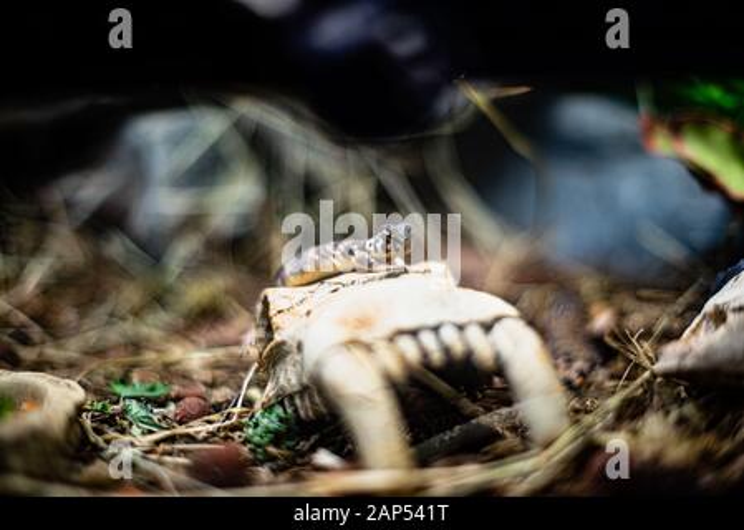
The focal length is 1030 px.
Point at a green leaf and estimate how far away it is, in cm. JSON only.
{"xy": [140, 390], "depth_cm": 41.1}
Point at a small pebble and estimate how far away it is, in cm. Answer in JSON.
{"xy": [221, 466], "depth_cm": 39.3}
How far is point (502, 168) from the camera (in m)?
0.42
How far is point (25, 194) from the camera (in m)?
0.42
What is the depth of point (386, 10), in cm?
41.3
